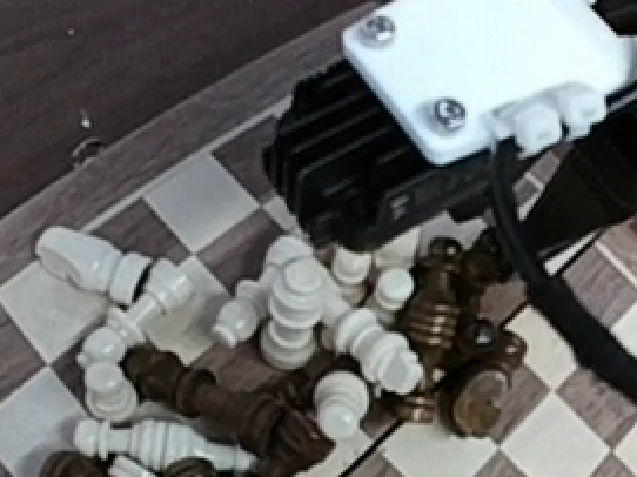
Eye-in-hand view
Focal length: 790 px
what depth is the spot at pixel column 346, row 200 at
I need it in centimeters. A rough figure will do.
About 15 cm.
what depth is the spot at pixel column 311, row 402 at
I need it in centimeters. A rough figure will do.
About 23 cm.
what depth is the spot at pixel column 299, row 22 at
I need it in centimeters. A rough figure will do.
About 37 cm.
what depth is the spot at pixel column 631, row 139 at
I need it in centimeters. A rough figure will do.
About 18 cm.
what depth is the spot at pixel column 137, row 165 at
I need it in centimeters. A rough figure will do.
About 28 cm.
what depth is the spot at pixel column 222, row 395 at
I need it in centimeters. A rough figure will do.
About 22 cm.
